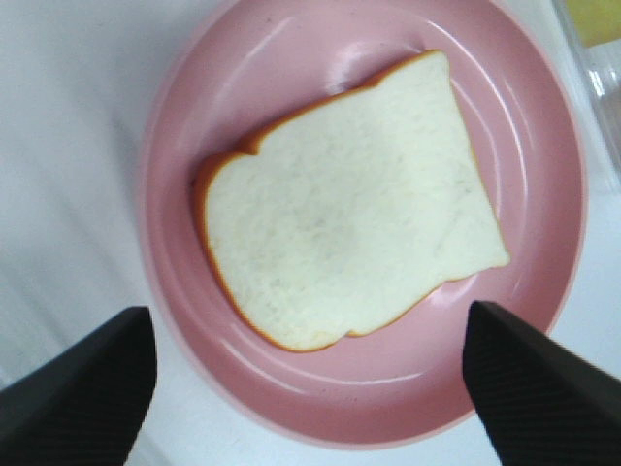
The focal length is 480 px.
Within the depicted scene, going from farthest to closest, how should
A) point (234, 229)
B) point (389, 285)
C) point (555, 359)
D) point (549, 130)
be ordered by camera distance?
point (549, 130) > point (389, 285) > point (234, 229) > point (555, 359)

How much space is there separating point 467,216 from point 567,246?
6.0 centimetres

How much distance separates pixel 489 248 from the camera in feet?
0.75

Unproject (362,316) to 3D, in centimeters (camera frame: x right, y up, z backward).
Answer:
(2.4, -4.6, -21.0)

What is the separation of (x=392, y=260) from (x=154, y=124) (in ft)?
0.37

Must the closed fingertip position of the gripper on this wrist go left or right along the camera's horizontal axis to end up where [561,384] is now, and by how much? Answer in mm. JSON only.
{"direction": "right", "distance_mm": 42}

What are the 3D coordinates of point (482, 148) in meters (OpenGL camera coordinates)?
(0.088, 0.032, -0.243)

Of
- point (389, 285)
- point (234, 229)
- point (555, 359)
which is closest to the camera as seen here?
point (555, 359)

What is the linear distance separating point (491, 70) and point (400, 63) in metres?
0.05

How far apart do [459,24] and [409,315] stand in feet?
0.46

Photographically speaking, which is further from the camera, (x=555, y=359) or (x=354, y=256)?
(x=354, y=256)

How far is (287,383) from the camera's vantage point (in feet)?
0.70

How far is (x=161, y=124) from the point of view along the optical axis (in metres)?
0.17

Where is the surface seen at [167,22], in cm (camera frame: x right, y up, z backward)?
(-5.7, 7.6, -19.5)

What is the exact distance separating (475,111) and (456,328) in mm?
110

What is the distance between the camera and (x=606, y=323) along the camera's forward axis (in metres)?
0.30

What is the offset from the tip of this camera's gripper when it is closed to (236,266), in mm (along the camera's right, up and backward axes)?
(-28, 10, -68)

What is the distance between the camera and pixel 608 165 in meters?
0.29

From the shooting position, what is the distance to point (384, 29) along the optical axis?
0.714 ft

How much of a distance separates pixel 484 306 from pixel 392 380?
0.451 feet

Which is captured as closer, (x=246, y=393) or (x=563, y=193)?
(x=246, y=393)

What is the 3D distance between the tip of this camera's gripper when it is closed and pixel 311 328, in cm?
8.3

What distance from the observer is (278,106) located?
0.680 feet

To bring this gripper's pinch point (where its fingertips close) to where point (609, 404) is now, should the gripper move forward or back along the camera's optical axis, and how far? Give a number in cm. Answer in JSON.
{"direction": "back", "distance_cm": 4.7}

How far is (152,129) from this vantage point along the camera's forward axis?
17.0 cm

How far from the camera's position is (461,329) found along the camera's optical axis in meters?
0.25

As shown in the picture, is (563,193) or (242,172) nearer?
(242,172)
